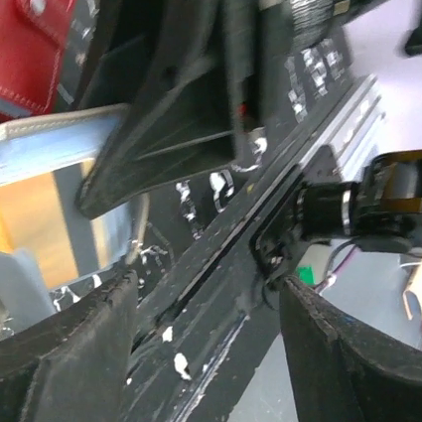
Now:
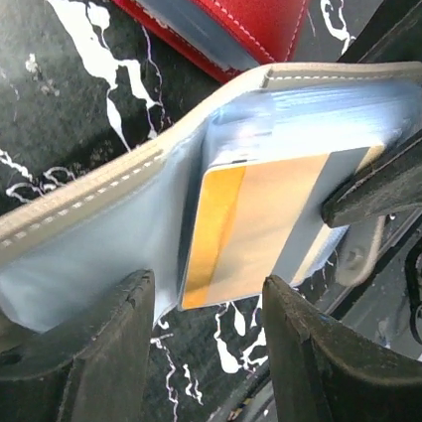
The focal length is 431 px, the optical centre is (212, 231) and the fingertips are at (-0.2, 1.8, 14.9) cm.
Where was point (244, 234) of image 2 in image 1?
[26, 234]
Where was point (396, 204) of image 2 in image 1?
[128, 192]
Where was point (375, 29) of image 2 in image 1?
[81, 88]
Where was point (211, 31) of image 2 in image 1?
out of view
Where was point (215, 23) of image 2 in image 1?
out of view
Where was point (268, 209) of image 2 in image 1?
[32, 214]
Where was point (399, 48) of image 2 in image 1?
[100, 97]
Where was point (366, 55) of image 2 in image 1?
[80, 104]
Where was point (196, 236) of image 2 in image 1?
out of view
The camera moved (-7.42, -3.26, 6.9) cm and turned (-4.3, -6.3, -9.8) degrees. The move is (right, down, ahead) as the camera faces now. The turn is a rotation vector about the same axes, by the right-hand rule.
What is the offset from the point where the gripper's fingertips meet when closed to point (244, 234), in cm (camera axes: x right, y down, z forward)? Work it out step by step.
Match in image 1: (26, 234)
Lens distortion: small
Without the rotation = (26, 234) rotated by (4.3, 6.3, 9.8) degrees = (84, 176)
Parallax in x = 84 - 244 = -160 px
Pixels from centre = 84 - 212 = -128 px
Depth = (focal length × move right - pixels from centre × move ahead) / parallax = (431 × (-7.42) - (-128) × 6.9) / (-160) = (-3198.02 - (-883.2)) / (-160) = -2314.82 / (-160) = 14.5 cm
Right of the camera = (x - centre x) × depth / focal length = (244 - 212) × 14.5 / 431 = 1.1 cm
Down from the camera = (y - centre y) × depth / focal length = (234 - 231) × 14.5 / 431 = 0.1 cm
Offset = (right, down, depth) - fingertips = (1.1, 0.1, 14.5) - (-0.2, 1.8, 14.9) = (1.3, -1.7, -0.4) cm
Between the fingers? maybe
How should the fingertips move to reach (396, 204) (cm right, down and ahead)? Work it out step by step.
Match in image 1: (128, 192)
Lens distortion: small
Without the rotation = (128, 192) rotated by (4.3, 6.3, 9.8) degrees = (186, 150)
Parallax in x = 186 - 396 = -210 px
Pixels from centre = 186 - 212 = -26 px
Depth = (focal length × move right - pixels from centre × move ahead) / parallax = (431 × (-7.42) - (-26) × 6.9) / (-210) = (-3198.02 - (-179.4)) / (-210) = -3018.62 / (-210) = 14.4 cm
Right of the camera = (x - centre x) × depth / focal length = (396 - 212) × 14.4 / 431 = 6.1 cm
Down from the camera = (y - centre y) × depth / focal length = (204 - 231) × 14.4 / 431 = -0.9 cm
Offset = (right, down, depth) - fingertips = (6.1, -0.9, 14.4) - (-0.2, 1.8, 14.9) = (6.3, -2.7, -0.5) cm
Between the fingers? no
